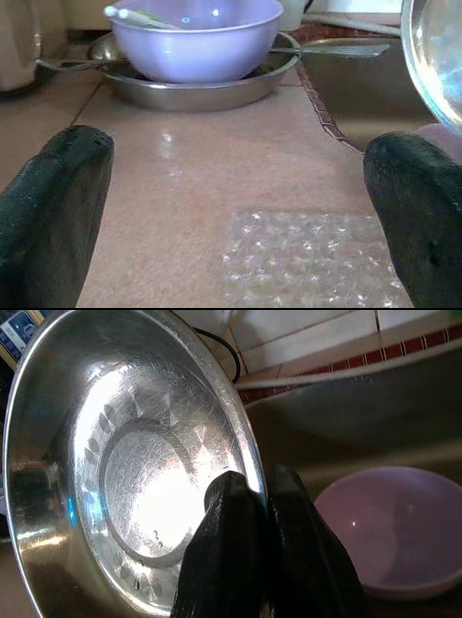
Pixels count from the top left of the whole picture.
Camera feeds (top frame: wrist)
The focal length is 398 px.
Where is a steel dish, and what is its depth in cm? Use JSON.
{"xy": [190, 88], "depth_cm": 28.1}
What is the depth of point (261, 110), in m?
0.309
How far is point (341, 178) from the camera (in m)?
0.233
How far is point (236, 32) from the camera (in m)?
0.280
